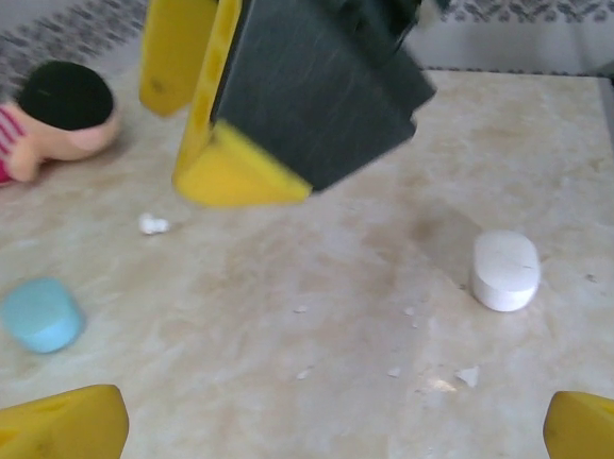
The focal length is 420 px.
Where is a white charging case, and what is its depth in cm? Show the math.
Position in the image: (504, 273)
Opposite edges: (471, 271), (540, 271)
Span in pixels = 540 - 471 = 69 px
True span ≈ 4.2 cm
Depth = focal length * true span / span in pixels = 420 * 4.2 / 69 = 25.6 cm
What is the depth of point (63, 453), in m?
0.075
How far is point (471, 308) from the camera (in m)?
0.277
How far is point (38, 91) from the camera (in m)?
0.425
